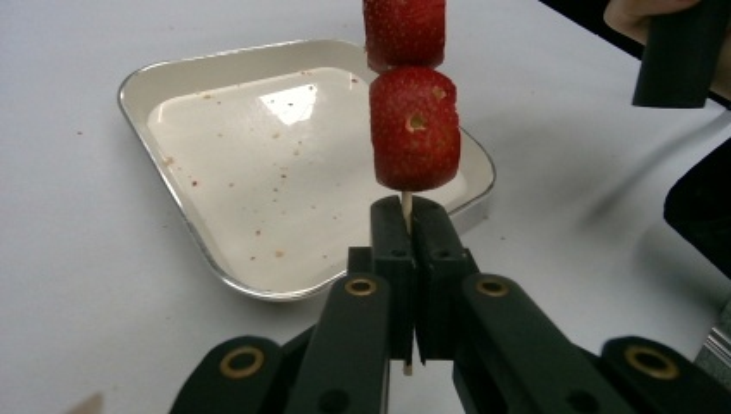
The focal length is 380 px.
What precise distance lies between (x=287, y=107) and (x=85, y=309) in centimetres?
13.7

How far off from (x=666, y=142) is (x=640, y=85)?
0.638 ft

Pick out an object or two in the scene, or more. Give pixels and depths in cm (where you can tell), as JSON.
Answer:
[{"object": "wooden skewer", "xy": [407, 204]}, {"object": "tray", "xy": [173, 181], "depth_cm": 15.7}]

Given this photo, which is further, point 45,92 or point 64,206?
point 45,92

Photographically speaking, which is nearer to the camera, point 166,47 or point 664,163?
point 166,47

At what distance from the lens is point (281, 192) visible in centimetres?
17.6

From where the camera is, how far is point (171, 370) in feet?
0.400

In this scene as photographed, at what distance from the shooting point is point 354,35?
29.7 cm

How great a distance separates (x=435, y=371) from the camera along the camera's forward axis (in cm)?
13.9

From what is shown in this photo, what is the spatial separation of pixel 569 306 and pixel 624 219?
3.41 inches

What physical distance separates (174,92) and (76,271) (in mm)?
107

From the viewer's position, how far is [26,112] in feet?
0.580

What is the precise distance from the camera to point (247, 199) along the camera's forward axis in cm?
16.9

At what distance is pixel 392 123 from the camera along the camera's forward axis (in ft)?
0.276

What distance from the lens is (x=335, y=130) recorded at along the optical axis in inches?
8.36

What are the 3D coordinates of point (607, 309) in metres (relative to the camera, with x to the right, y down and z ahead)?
(0.115, 0.049, 0.176)

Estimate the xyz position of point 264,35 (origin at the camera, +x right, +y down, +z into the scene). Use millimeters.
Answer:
(-72, -123, 267)

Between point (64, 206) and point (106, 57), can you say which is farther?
point (106, 57)
